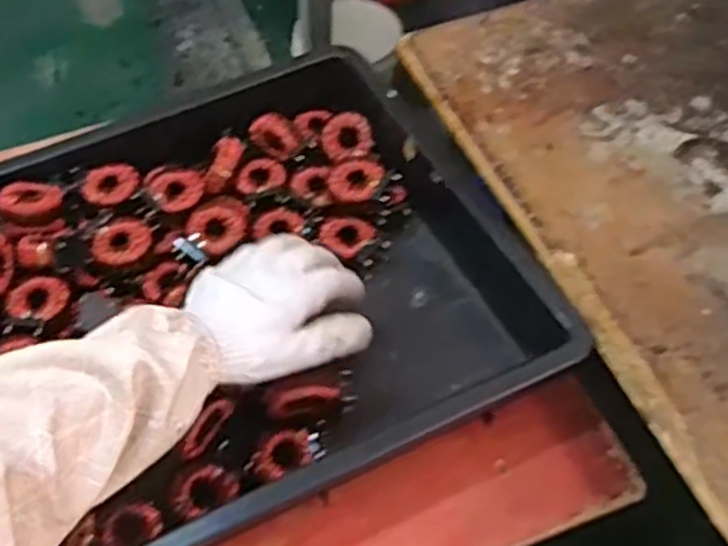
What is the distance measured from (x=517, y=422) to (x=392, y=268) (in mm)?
160

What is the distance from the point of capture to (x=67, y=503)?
40.3 cm

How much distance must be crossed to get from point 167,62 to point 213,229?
4.030ft

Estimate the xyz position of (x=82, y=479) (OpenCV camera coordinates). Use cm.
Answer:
(-15.3, 11.3, 40.8)

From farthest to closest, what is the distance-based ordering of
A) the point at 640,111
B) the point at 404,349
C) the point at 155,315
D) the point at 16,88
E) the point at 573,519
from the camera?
the point at 16,88 → the point at 640,111 → the point at 404,349 → the point at 573,519 → the point at 155,315

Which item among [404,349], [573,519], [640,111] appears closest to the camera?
[573,519]

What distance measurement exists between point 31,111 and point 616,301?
148.7cm

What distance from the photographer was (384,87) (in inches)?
27.55

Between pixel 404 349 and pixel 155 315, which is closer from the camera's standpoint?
pixel 155 315

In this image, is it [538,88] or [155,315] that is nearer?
[155,315]

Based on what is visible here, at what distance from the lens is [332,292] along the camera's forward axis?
0.54m

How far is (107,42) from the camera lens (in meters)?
1.73

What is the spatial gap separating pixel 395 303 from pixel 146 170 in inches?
9.94

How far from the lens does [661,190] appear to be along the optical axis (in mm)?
640

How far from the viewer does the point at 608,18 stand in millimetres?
741

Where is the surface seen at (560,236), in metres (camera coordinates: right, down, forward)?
(0.145, -0.028, 0.603)

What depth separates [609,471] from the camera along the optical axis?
58.0 centimetres

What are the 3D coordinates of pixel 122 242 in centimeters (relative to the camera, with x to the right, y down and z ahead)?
(-19.7, -2.5, 61.0)

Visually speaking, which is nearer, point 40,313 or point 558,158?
point 40,313

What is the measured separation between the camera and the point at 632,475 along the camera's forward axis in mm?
582

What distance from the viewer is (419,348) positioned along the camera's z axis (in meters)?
0.63

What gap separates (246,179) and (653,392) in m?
0.37

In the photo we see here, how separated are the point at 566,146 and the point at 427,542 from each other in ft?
1.10
